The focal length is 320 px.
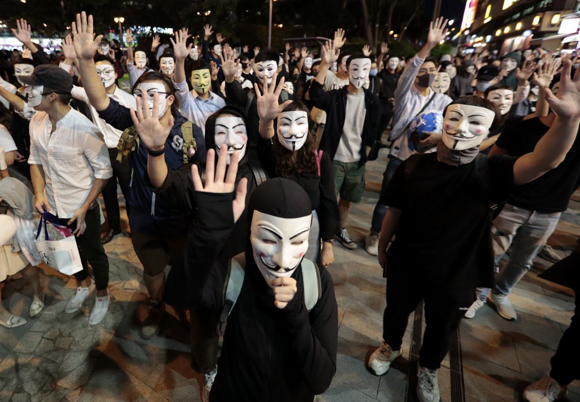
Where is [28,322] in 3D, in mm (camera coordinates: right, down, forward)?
(-2416, 1121, 3000)

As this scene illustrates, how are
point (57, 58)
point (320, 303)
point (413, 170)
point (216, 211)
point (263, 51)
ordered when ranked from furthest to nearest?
point (57, 58), point (263, 51), point (413, 170), point (320, 303), point (216, 211)

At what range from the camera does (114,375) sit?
8.29 ft

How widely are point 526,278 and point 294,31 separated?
2606 cm

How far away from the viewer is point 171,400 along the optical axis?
2.36 m

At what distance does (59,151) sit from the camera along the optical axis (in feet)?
8.41

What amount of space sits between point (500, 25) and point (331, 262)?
223 ft

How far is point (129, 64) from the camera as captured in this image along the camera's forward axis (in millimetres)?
6051

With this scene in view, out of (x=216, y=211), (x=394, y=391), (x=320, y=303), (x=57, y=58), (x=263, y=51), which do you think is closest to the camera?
(x=216, y=211)

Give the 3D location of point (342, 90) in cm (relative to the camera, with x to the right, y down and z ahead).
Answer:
(63, -130, 385)

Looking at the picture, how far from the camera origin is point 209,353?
7.13ft

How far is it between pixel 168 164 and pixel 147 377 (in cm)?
166

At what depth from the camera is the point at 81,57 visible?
230cm

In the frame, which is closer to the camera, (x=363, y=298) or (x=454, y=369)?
(x=454, y=369)

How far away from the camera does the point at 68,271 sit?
8.72 ft

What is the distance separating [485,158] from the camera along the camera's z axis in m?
1.88

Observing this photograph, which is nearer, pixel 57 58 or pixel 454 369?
pixel 454 369

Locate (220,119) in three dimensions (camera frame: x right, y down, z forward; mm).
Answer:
(-458, -539, 2137)

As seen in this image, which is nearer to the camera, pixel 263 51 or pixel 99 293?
pixel 99 293

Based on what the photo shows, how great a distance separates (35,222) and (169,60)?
337 cm

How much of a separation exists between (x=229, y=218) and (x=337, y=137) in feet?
9.49

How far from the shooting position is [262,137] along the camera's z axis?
257 cm

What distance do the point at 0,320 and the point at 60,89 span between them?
2.16 m
